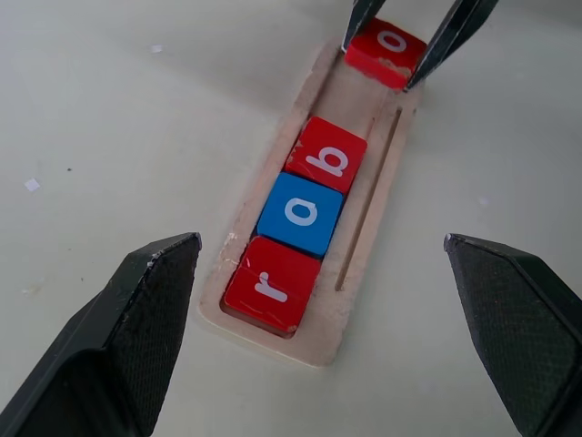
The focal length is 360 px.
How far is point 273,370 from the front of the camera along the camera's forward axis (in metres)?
0.14

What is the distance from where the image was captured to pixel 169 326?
0.263ft

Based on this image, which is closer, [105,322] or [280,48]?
[105,322]

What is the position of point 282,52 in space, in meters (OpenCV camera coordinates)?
(-0.005, -0.092, 0.196)

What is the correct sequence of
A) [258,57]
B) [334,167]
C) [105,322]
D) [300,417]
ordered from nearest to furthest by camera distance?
[105,322] → [300,417] → [334,167] → [258,57]

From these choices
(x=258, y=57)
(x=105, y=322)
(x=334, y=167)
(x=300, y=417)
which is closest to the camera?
(x=105, y=322)

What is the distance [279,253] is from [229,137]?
0.07 m

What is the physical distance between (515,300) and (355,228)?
0.09 metres

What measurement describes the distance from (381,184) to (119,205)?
11.8 cm

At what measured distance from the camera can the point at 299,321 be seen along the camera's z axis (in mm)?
139

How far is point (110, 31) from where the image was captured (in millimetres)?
186

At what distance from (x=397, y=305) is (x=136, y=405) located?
115mm

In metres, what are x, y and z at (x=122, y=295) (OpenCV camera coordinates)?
(-0.031, 0.014, 0.067)

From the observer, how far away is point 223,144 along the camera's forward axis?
0.565 feet

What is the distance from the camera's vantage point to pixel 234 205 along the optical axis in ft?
0.53

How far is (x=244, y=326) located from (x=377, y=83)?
14.4 centimetres

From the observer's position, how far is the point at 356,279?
152 millimetres

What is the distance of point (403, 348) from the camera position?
14.7 cm

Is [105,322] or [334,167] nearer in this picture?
[105,322]

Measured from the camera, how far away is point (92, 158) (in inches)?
6.34

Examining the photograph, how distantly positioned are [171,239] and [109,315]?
1.28 inches

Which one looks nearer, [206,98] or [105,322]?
[105,322]

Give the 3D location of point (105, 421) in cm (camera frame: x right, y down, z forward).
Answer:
(-3.2, 3.5, 6.0)
